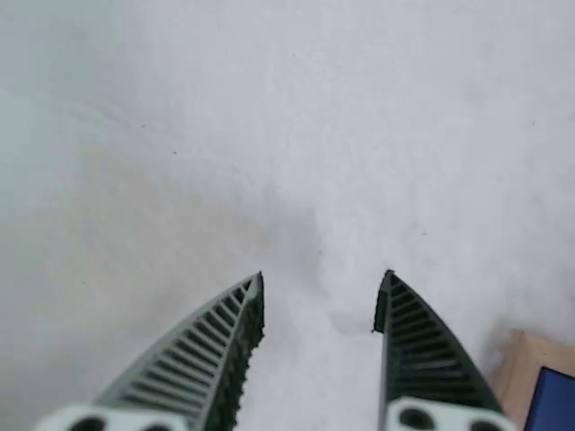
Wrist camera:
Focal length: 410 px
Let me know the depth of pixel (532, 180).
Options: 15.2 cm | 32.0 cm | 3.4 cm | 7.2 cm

15.2 cm

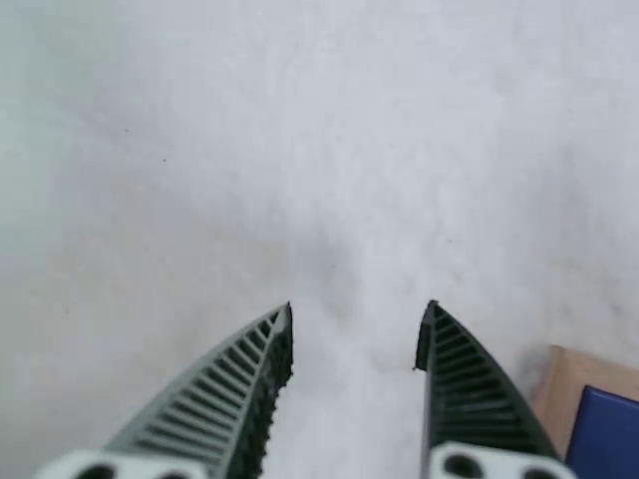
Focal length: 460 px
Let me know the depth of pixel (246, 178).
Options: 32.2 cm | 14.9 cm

14.9 cm

